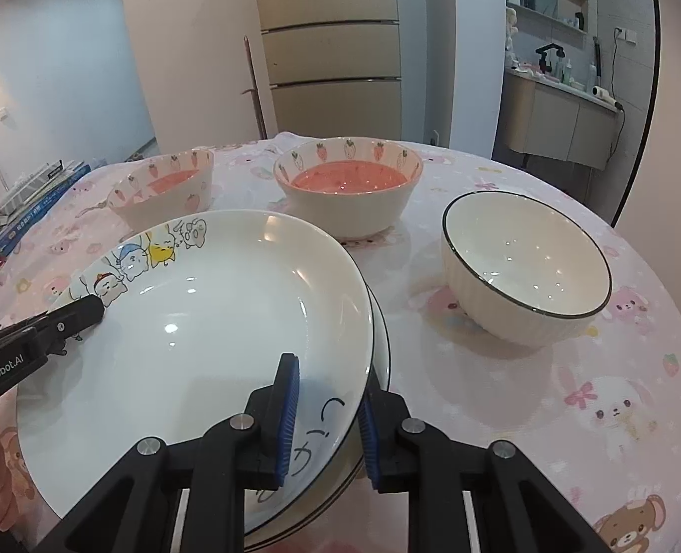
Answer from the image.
Query: Which one's further back, the point at 285,135 or the point at 375,144?
Result: The point at 285,135
Query: How far are the point at 285,135 and the point at 135,208 from each other? Use millimeters.
Result: 303 mm
Query: How much distance separates the camera from the point at 130,332? Use millimeters.
Result: 162 mm
Query: Say which is nearer to the lens: the point at 308,147 or the point at 574,202.
Result: The point at 308,147
Query: Roughly how far is the point at 130,332 from the point at 308,147 in the actual scene? Use millimeters.
Result: 217 mm
Query: How far is the point at 409,299 from where the picture was taken? Use millimeters.
Result: 208 mm
Query: Camera-to-point at 135,208 range? Use millimeters.
Result: 220 mm
Query: If you measured straight from the point at 574,202 to the point at 375,144 with a ruler, what would you get? Use millimeters.
Result: 283 mm
